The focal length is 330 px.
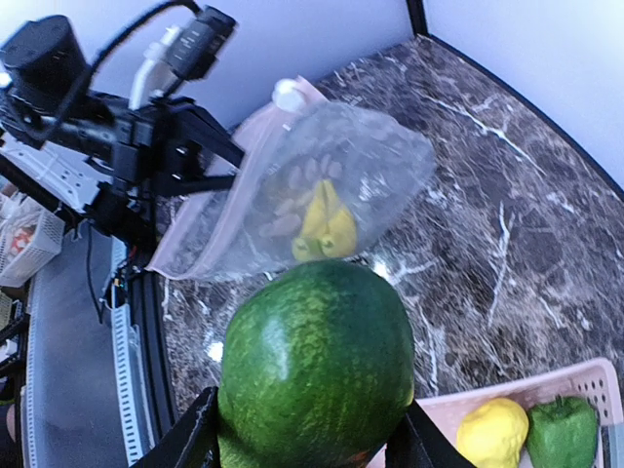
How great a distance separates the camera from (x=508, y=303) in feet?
1.091

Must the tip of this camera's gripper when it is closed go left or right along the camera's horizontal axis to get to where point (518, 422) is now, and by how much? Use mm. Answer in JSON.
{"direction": "right", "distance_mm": 192}

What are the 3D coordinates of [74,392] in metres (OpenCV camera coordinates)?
(-0.445, 0.307, 0.495)

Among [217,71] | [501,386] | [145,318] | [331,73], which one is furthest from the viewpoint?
[331,73]

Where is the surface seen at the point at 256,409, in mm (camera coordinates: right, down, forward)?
(-10, 39, 67)

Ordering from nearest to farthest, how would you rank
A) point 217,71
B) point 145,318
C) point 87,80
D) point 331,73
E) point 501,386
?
1. point 87,80
2. point 501,386
3. point 145,318
4. point 217,71
5. point 331,73

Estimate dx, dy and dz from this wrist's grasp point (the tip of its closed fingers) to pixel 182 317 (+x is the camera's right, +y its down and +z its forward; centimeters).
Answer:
(-18.9, 7.8, 39.7)

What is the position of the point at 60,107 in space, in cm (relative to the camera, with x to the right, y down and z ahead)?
(-18.0, -9.4, 19.1)

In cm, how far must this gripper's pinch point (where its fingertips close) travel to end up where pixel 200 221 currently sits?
20.9

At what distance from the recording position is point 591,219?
1.075ft

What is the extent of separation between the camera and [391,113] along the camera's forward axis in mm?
545

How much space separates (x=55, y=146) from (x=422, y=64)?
27.27 inches

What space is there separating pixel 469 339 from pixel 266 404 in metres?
0.341

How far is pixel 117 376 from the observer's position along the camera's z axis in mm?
476

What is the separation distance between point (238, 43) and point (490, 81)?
0.493 m

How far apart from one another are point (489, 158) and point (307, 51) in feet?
1.460

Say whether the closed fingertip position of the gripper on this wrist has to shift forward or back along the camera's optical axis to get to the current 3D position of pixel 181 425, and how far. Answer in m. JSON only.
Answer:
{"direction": "back", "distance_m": 0.025}

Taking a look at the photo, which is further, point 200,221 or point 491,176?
point 491,176

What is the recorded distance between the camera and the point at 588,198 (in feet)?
1.120

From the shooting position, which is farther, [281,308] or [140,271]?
[140,271]

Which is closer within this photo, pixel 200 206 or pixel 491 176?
pixel 200 206

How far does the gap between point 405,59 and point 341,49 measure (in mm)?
147

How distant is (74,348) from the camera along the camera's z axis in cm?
54.9

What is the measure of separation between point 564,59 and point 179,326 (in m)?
0.717

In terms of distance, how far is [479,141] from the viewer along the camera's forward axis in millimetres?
452

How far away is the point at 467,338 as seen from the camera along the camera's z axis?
1.096 feet

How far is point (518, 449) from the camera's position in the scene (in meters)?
0.219
